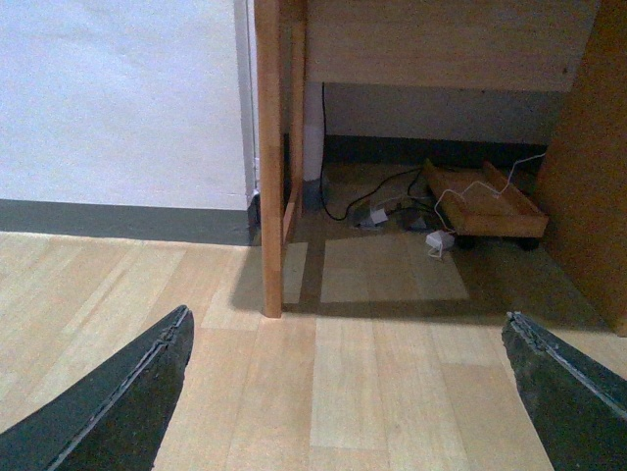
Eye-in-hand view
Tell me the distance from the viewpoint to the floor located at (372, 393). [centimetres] 67.4
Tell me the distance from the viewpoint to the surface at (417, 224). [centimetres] 119.4
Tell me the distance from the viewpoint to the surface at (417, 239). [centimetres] 113.1
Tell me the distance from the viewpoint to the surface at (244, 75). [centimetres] 98.2
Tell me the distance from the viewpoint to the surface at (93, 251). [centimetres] 102.7
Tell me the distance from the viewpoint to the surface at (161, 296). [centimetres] 88.6
